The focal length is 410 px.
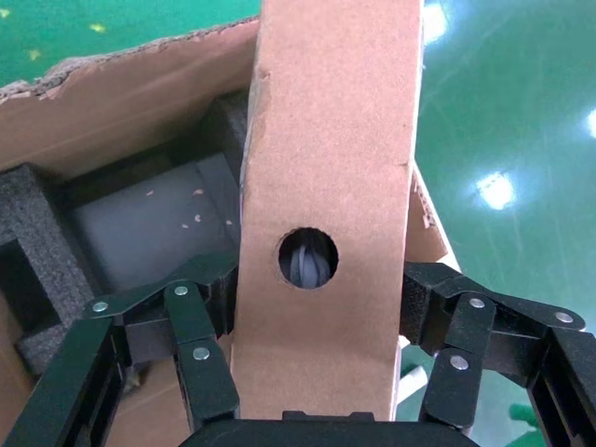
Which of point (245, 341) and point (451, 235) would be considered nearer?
point (245, 341)

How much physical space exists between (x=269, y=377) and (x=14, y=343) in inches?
15.85

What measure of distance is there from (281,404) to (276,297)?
32 mm

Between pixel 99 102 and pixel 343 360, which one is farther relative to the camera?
pixel 99 102

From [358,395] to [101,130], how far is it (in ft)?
1.266

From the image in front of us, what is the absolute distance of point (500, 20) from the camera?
2.223ft

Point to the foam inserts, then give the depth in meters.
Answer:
(7, 234), 0.388 meters

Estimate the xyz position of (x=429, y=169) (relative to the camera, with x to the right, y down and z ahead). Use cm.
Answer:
(20.5, -8.5, 64.3)

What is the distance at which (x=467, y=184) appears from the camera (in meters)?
0.664

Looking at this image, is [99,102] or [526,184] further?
[526,184]

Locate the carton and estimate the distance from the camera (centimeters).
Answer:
(27, 130), 32.4 centimeters

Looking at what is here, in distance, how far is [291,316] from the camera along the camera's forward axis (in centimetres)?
12.1

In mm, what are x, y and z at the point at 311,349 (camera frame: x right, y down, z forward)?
(4, 38, 121)

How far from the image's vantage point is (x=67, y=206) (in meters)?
0.492

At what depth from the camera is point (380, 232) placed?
121 millimetres

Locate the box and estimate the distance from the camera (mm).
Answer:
(324, 186), 122 mm

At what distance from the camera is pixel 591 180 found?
0.743 m

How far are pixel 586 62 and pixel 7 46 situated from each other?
89.5 cm

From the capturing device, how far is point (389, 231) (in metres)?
0.121

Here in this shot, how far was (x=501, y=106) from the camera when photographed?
0.681m
